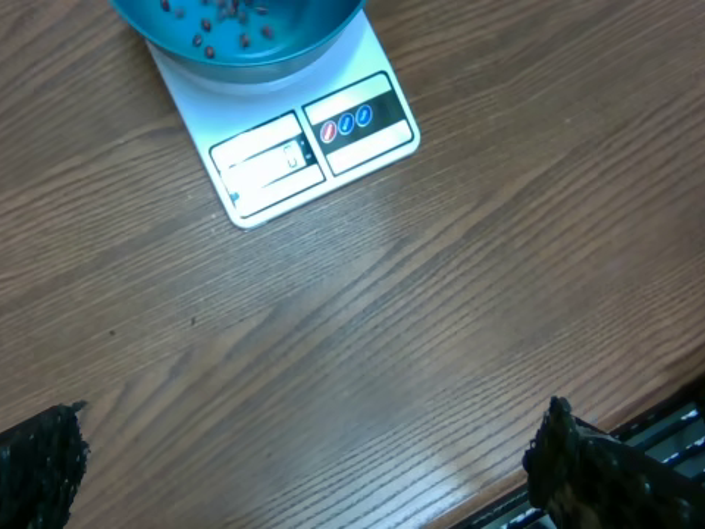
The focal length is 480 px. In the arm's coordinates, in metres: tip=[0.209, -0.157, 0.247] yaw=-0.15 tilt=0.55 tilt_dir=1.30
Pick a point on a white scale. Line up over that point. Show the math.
White scale: pixel (304, 131)
Where the gripper would land: (288, 342)
Offset right in the image ≈ 0.009 m
Offset up in the image ≈ 0.151 m
Image right, in the arm's axes = (cos(yaw), sin(yaw)) = (cos(-0.15), sin(-0.15)) = (0.989, -0.149)
Image up, in the arm's axes = (-sin(yaw), cos(yaw)) = (0.149, 0.989)
Move = offset right · image right + offset up · image up = 0.009 · (0.989, -0.149) + 0.151 · (0.149, 0.989) = (0.031, 0.148) m
Goal = tip + move = (0.209, -0.157) + (0.031, 0.148) = (0.240, -0.009) m
Length of the move = √(0.031² + 0.148²) = 0.151 m
Lined up already (within 0.02 m)? 0.151 ≥ 0.02, so no
